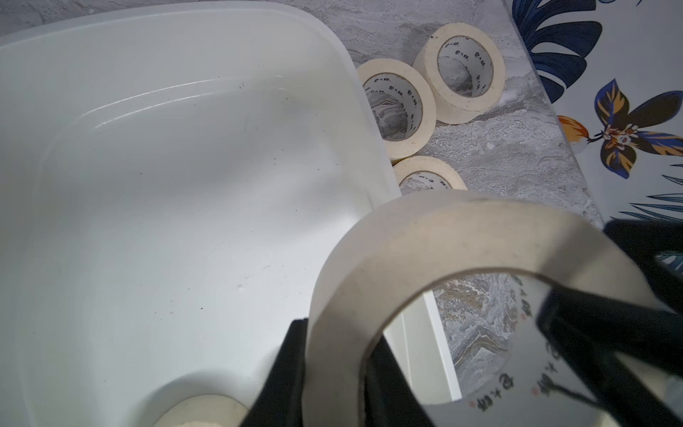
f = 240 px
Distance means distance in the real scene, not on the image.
the spot at (375, 321) to the spot at (248, 279) straight line: 22.6 cm
the spot at (248, 279) camera range: 25.9 cm
deeper of the spot at (381, 399) and the spot at (205, 122): The spot at (205, 122)
